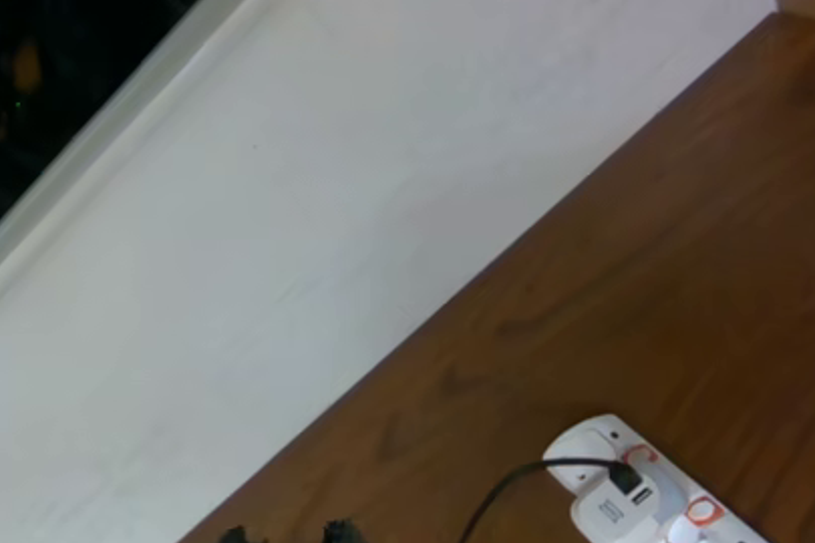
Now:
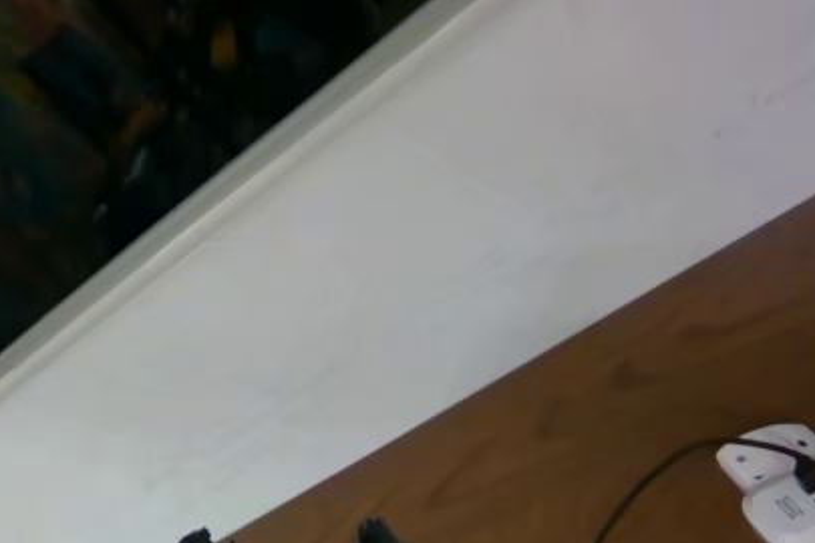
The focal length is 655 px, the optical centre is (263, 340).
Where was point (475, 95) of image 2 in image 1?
[244, 125]
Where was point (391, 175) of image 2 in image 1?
[172, 221]
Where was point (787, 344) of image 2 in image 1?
[590, 331]
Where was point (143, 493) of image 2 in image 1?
out of view
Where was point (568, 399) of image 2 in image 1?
[403, 415]
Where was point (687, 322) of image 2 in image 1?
[500, 319]
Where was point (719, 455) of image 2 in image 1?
[545, 459]
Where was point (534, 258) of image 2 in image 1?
[343, 279]
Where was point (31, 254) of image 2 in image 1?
out of view
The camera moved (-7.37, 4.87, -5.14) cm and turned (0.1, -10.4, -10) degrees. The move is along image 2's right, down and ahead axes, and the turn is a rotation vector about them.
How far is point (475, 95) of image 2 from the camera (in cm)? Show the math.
Match in image 1: (244, 125)
Lens distortion: small
With the camera's turn undone = (244, 125) rotated by (-0.1, 10.4, 10) degrees = (401, 133)
Shift in x = 401 - 475 = -74 px
Pixels from centre = 401 - 263 = 138 px
Depth = (focal length * move right - pixels from centre * move ahead) / shift = (655 * (-7.37) - 138 * (-5.14)) / (-74) = (-4827.35 - (-709.32)) / (-74) = -4118.03 / (-74) = 55.6 cm
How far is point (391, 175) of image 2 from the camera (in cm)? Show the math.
Match in image 1: (172, 221)
Lens distortion: small
With the camera's turn undone = (172, 221) rotated by (-0.1, 10.4, 10) degrees = (313, 219)
Shift in x = 313 - 391 = -78 px
Pixels from centre = 313 - 263 = 50 px
Depth = (focal length * move right - pixels from centre * move ahead) / shift = (655 * (-7.37) - 50 * (-5.14)) / (-78) = (-4827.35 - (-257)) / (-78) = -4570.35 / (-78) = 58.6 cm
